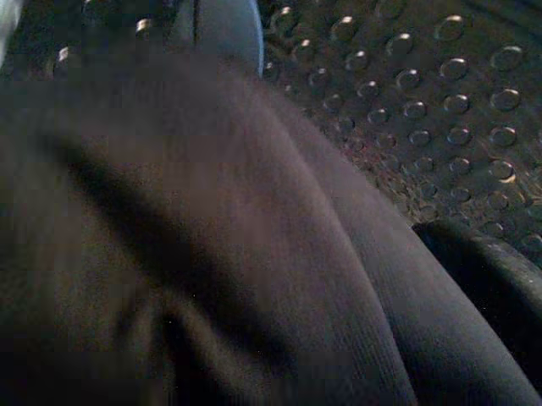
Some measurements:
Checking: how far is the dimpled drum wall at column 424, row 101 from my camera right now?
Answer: 248mm
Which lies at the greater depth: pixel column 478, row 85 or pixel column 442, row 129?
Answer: Pixel column 442, row 129
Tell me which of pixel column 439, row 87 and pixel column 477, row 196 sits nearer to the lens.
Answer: Pixel column 439, row 87
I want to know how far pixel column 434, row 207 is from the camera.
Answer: 314mm
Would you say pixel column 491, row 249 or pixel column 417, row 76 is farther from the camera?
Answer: Pixel column 417, row 76
